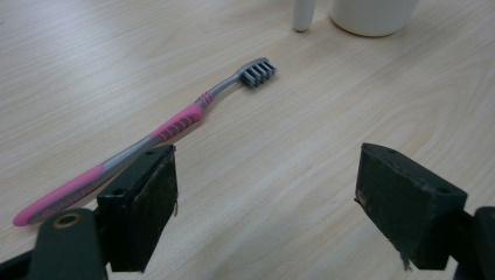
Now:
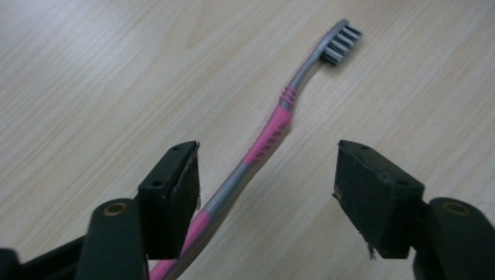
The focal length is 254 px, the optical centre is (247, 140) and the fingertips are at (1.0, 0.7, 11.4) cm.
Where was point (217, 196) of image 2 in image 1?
[118, 156]
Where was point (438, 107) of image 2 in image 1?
[319, 129]
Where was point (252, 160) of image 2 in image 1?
[157, 135]
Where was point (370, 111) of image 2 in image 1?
[268, 123]
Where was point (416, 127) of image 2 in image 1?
[299, 140]
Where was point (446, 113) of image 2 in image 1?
[324, 134]
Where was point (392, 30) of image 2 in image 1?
[301, 74]
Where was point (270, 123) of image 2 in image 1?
[181, 112]
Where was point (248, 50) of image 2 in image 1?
[190, 66]
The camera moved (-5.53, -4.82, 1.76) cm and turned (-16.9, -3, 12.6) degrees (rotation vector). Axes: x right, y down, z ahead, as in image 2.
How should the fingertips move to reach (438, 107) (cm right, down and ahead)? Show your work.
In image 1: (319, 129)
Lens distortion: small
With the camera's turn undone = (319, 129) rotated by (16.9, 3, -12.6) degrees = (326, 31)
Shift in x = 326 - 438 = -112 px
Pixels from centre = 326 - 247 = 79 px
Depth = (focal length * move right - pixels from centre * move ahead) / shift = (254 * (-5.53) - 79 * 1.76) / (-112) = (-1404.62 - 139.04) / (-112) = -1543.66 / (-112) = 13.8 cm
Right of the camera = (x - centre x) * depth / focal length = (438 - 247) * 13.8 / 254 = 10.4 cm
Down from the camera = (y - centre y) * depth / focal length = (107 - 140) * 13.8 / 254 = -1.8 cm
From the fingertips = (right, down, depth) - fingertips = (10.4, -1.8, 13.8) - (1.0, 0.7, 11.4) = (9.4, -2.5, 2.4) cm
Between the fingers? no
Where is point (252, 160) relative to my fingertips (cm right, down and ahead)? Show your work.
In image 1: (157, 135)
Lens distortion: small
With the camera's turn undone = (157, 135) rotated by (16.9, 3, -12.6) degrees = (161, 78)
Shift in x = 161 - 252 = -91 px
Pixels from centre = 161 - 247 = -86 px
Depth = (focal length * move right - pixels from centre * move ahead) / shift = (254 * (-5.53) - (-86) * 1.76) / (-91) = (-1404.62 - (-151.36)) / (-91) = -1253.26 / (-91) = 13.8 cm
Right of the camera = (x - centre x) * depth / focal length = (252 - 247) * 13.8 / 254 = 0.3 cm
Down from the camera = (y - centre y) * depth / focal length = (160 - 140) * 13.8 / 254 = 1.1 cm
From the fingertips = (right, down, depth) - fingertips = (0.3, 1.1, 13.8) - (1.0, 0.7, 11.4) = (-0.7, 0.4, 2.4) cm
Between the fingers? no
